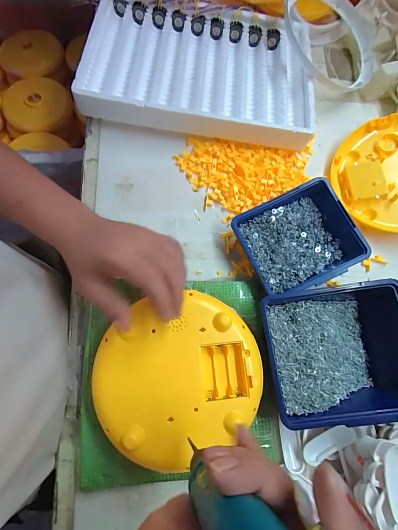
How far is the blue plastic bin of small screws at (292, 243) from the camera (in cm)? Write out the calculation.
Edges: (251, 264), (348, 215)
True size ≈ 14.3 cm
Apparent size = √((348 - 251)² + (264 - 215)²) = 109 px
Focal length ≈ 270 px
Depth = focal length × true size / apparent size = 270 × 14.3 / 109 = 35.4 cm
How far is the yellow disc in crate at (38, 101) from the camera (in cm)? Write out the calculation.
Edges: (2, 107), (73, 107)
True size ≈ 20.0 cm
Apparent size = 73 - 2 = 71 px
Depth = focal length × true size / apparent size = 270 × 20.0 / 71 = 76.1 cm
